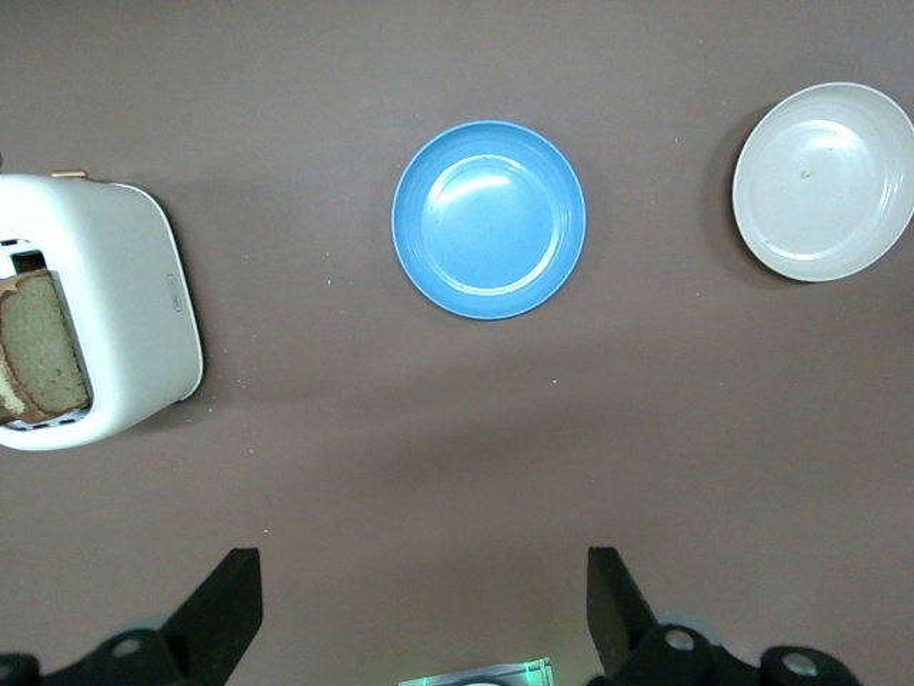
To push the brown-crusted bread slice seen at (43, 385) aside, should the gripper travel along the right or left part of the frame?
left
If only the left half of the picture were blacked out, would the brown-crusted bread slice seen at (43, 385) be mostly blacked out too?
yes
